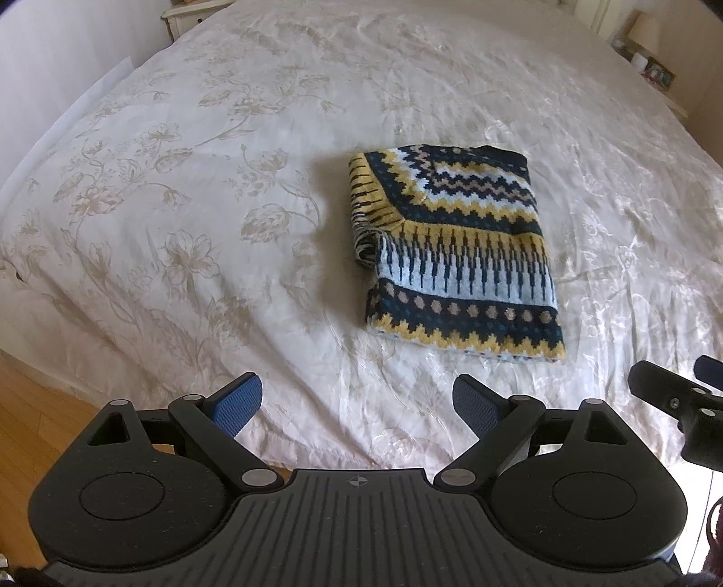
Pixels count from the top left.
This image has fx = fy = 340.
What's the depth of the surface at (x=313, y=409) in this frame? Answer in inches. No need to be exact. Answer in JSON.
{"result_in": 10}

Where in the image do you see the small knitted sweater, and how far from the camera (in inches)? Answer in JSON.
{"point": [456, 252], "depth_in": 12}

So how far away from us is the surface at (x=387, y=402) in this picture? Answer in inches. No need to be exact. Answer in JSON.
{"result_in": 11}

